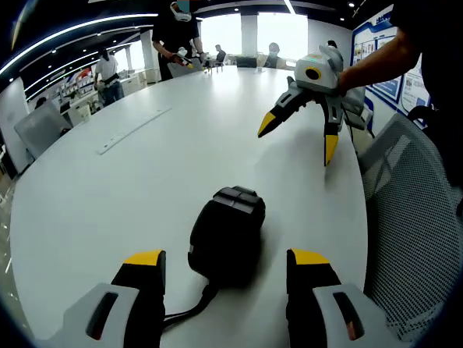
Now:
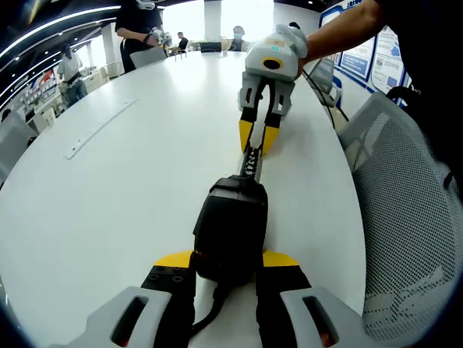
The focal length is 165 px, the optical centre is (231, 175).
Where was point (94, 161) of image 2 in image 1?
[125, 159]
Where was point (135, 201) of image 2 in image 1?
[157, 198]
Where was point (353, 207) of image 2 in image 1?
[364, 229]
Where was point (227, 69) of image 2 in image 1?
[260, 85]
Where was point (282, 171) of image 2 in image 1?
[298, 187]
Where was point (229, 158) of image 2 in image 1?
[249, 173]
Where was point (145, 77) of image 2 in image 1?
[181, 87]
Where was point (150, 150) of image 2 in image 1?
[178, 155]
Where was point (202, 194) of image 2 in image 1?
hidden
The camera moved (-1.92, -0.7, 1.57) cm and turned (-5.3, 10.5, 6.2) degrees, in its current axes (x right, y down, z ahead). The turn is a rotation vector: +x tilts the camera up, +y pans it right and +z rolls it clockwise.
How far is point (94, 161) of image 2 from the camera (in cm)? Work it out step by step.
Same point in image 1: (125, 159)
Lens distortion: too large to triangulate
Estimated depth ~ 24.5 cm
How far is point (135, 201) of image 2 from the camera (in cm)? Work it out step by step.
Same point in image 1: (157, 198)
Lens distortion: too large to triangulate
Estimated depth ~ 19.6 cm
